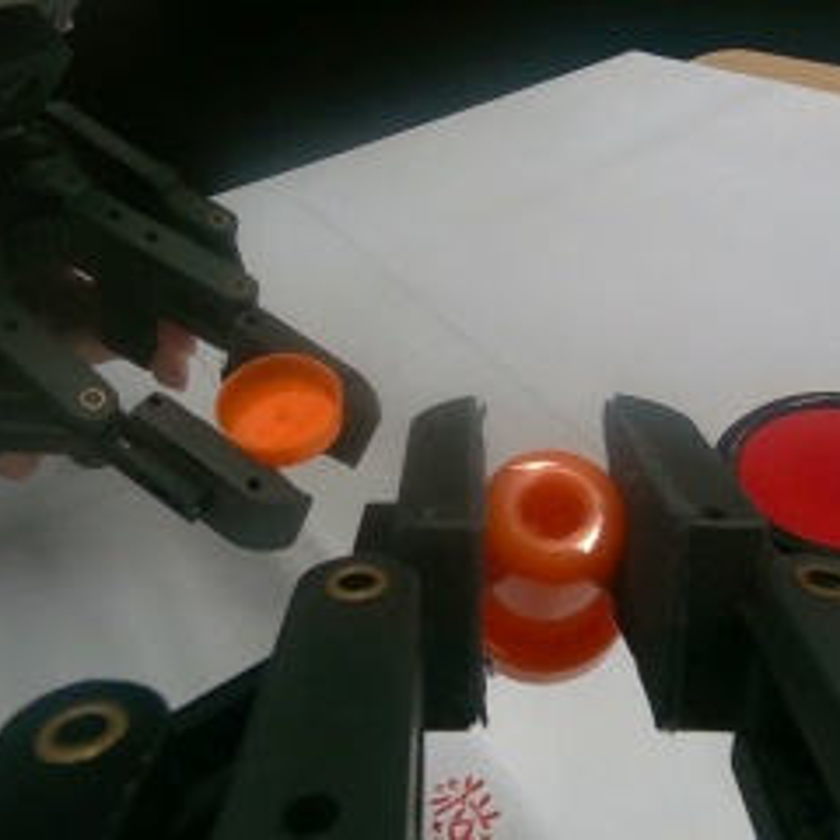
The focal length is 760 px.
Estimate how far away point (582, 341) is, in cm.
29.2
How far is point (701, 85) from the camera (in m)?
0.488
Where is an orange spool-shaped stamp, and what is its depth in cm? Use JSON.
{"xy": [554, 530], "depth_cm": 8.8}
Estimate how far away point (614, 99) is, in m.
0.494
